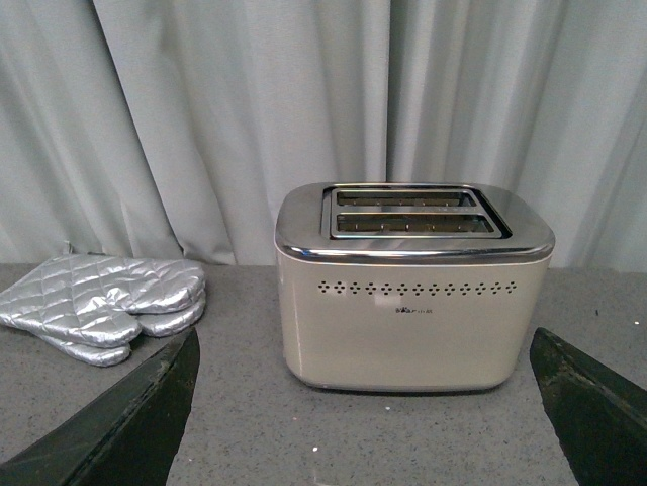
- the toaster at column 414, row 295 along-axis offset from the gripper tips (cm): 20
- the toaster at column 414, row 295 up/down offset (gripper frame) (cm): down 14
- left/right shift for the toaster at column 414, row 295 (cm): right 7
